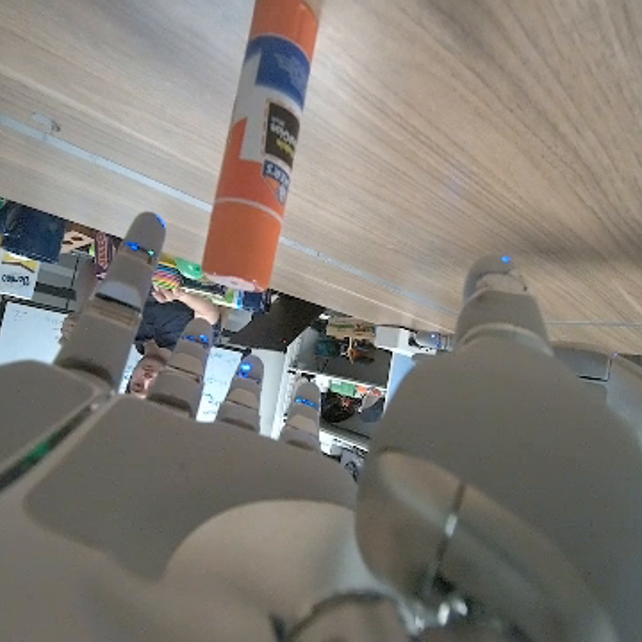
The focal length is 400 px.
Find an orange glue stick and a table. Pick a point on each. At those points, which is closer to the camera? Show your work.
Orange glue stick: pixel (261, 138), depth ~ 14.6 cm
Table: pixel (605, 161), depth ~ 20.7 cm
Comparison: 14.6 < 20.7
Closer: orange glue stick
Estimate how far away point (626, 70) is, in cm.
15.2
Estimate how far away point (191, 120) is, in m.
0.252
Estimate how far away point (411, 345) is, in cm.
82.9
